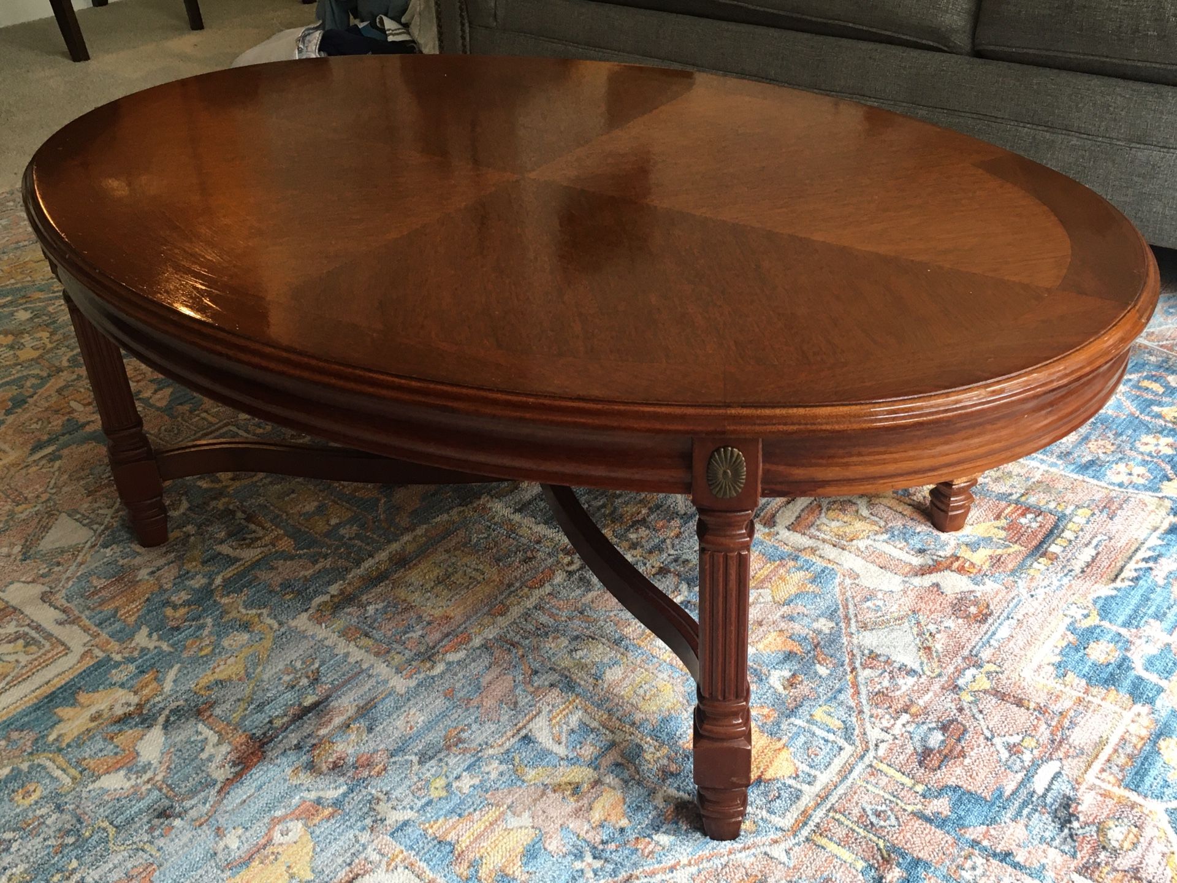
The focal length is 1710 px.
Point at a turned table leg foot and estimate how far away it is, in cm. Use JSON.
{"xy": [724, 630], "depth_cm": 155.3}
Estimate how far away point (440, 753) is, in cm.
172.1
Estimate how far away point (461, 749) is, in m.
1.727
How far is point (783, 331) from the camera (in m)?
1.504
